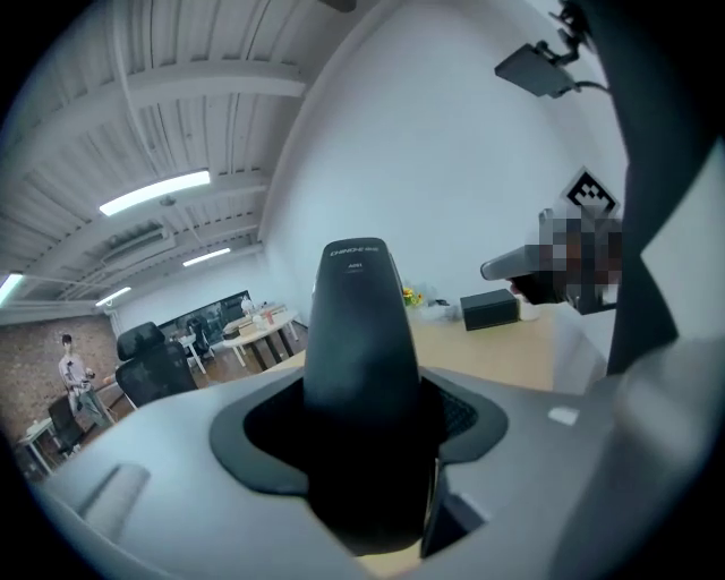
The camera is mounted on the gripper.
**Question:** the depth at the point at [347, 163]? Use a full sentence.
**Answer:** The point at [347, 163] has a depth from the camera of 1113 millimeters.

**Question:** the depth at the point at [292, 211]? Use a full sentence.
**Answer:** The point at [292, 211] has a depth from the camera of 2093 millimeters.

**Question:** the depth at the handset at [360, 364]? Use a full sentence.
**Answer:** The handset at [360, 364] has a depth from the camera of 89 millimeters.

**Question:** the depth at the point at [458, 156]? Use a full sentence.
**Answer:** The point at [458, 156] has a depth from the camera of 602 millimeters.

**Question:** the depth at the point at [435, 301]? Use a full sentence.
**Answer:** The point at [435, 301] has a depth from the camera of 879 millimeters.

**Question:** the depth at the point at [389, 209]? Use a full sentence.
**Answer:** The point at [389, 209] has a depth from the camera of 1004 millimeters.

